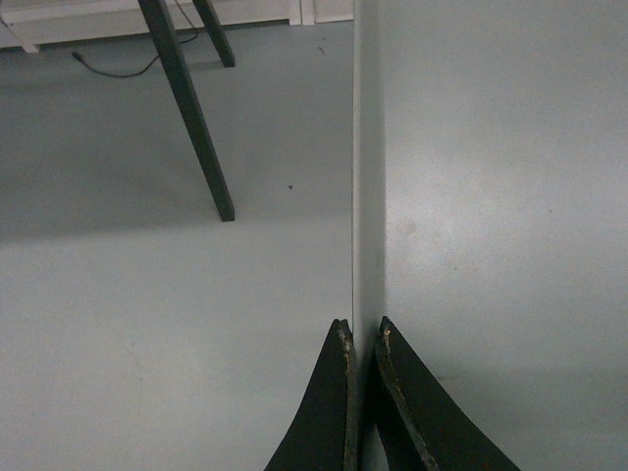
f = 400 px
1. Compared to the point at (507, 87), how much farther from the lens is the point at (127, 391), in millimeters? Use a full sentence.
Taking the point at (507, 87) as the reference, the point at (127, 391) is farther away by 761mm.
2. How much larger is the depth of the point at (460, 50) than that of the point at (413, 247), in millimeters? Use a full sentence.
The camera's distance to the point at (460, 50) is greater than its distance to the point at (413, 247) by 21mm.
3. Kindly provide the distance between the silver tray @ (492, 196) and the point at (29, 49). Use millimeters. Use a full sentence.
The segment joining the silver tray @ (492, 196) and the point at (29, 49) has a length of 1772mm.
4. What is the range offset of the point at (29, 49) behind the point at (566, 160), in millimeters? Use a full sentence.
The point at (29, 49) is farther from the camera than the point at (566, 160) by 1247mm.
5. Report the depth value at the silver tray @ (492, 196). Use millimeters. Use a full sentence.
The camera is separated from the silver tray @ (492, 196) by 112mm.
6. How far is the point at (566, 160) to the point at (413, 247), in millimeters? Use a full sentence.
Measured in 3D, the distance from the point at (566, 160) to the point at (413, 247) is 55mm.
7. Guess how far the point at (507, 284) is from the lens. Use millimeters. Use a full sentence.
The distance between the lens and the point at (507, 284) is 107mm.
